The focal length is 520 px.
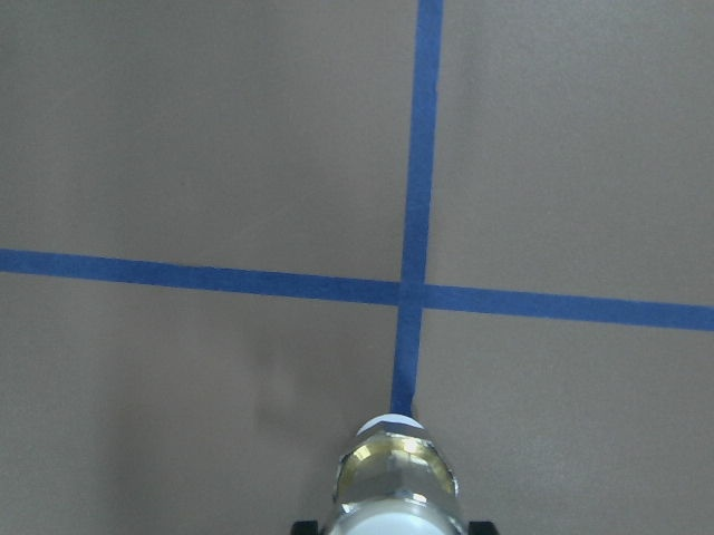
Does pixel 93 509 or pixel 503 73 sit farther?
pixel 93 509

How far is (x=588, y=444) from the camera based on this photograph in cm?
21.4

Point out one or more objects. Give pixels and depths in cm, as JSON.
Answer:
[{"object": "PPR valve", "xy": [396, 473], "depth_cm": 16.3}]

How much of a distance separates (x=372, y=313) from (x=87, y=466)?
0.144m

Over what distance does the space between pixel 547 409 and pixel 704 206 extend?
102 millimetres

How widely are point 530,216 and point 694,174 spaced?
65 millimetres

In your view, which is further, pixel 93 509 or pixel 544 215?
pixel 93 509

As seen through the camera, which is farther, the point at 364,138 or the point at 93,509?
the point at 93,509

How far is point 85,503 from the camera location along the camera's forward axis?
23.1 centimetres

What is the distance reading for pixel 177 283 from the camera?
0.220 m

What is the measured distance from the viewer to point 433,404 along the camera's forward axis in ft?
0.711

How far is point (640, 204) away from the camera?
20.5 cm

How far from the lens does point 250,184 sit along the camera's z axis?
214 mm

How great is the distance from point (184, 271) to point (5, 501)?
13.7cm

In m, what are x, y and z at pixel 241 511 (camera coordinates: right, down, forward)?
(-0.051, 0.106, 0.227)

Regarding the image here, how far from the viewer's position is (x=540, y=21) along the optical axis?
0.202 metres

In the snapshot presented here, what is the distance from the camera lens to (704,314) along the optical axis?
0.206 m

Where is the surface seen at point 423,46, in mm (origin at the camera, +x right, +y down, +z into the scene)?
(26, -89, 205)
